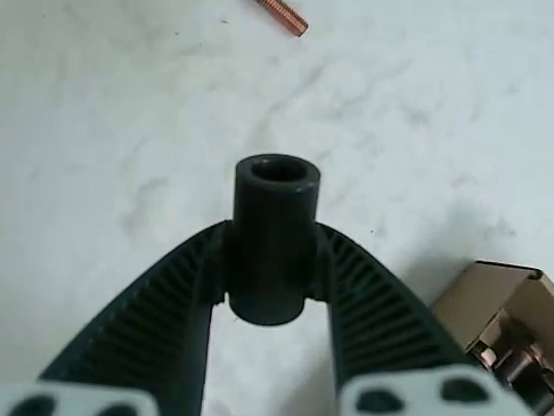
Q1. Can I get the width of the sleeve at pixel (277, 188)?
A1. 2.3 centimeters

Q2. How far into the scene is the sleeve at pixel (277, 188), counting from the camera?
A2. 11.7 centimeters

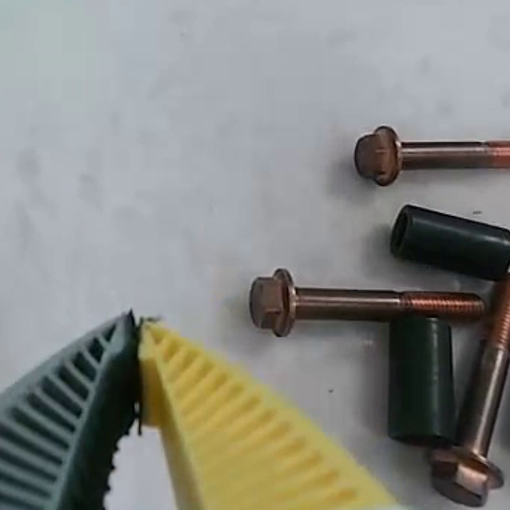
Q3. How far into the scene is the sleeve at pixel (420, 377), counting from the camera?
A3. 20.3 centimeters

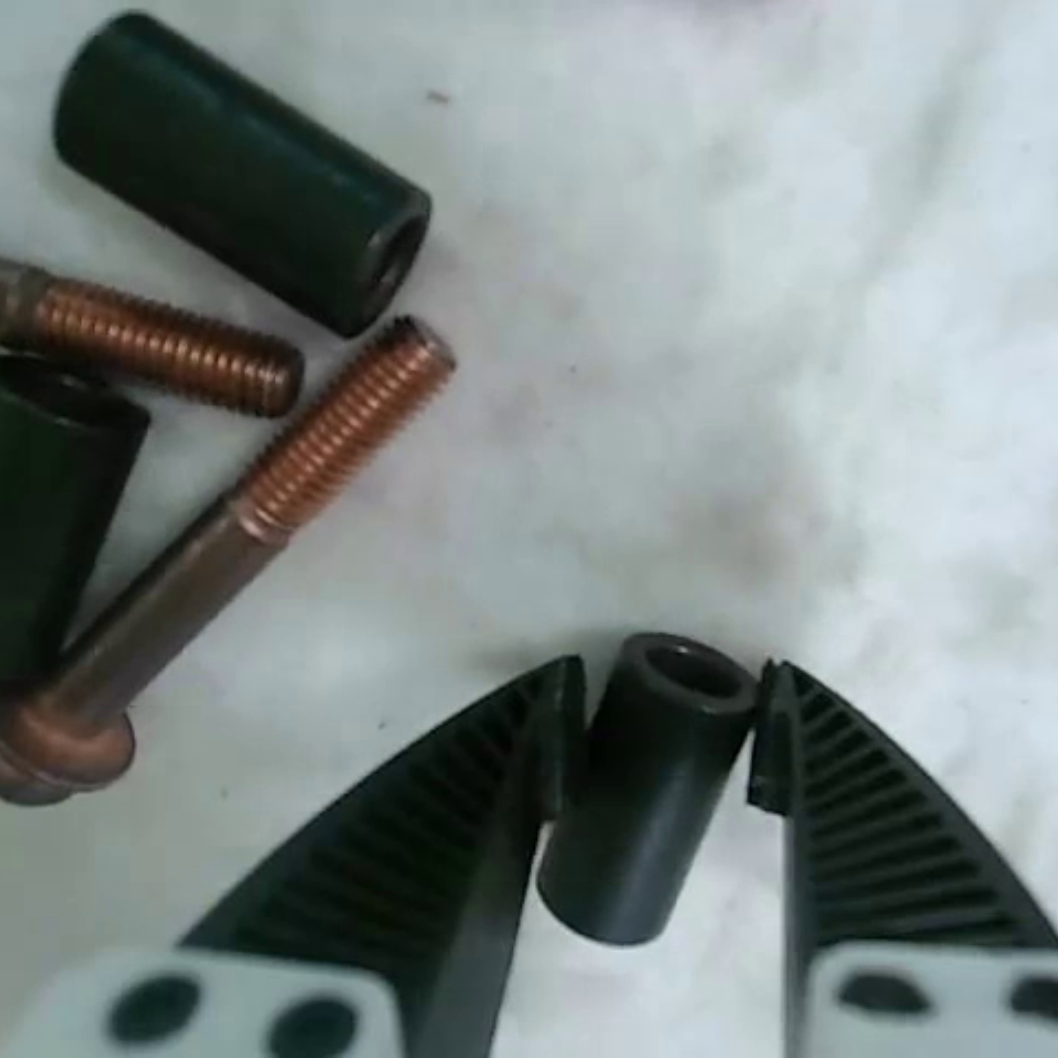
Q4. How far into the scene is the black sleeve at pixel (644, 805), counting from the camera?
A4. 12.1 centimeters

